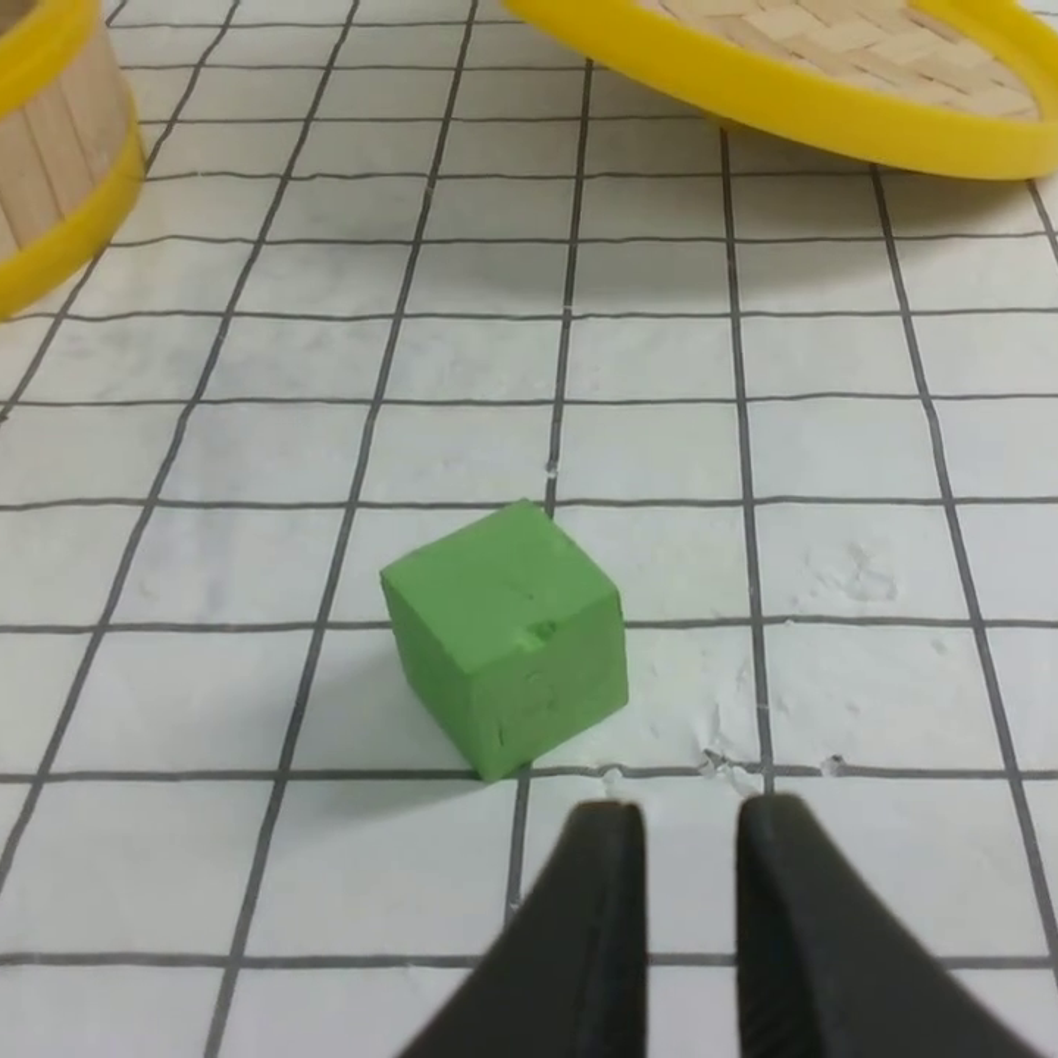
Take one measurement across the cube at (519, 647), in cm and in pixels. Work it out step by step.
Physical span ~ 4.8 cm
Opposite edges: (451, 534), (574, 736)
Span in pixels = sqrt((574 - 451)**2 + (736 - 534)**2) = 237 px
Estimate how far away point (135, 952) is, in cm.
23.9
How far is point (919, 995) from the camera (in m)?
0.08
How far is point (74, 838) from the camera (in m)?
0.26
